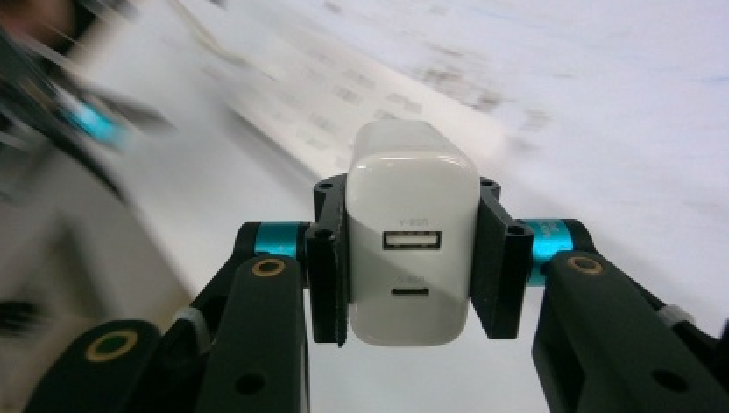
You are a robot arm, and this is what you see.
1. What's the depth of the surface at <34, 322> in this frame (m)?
It's about 1.556 m away.
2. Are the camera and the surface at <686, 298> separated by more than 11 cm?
yes
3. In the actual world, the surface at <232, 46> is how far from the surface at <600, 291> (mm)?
Roughly 390 mm in a straight line.
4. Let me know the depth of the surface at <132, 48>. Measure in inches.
It's roughly 17.6 in from the lens.
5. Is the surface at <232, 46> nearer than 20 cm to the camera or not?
no
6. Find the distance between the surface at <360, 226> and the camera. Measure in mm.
93 mm from the camera.
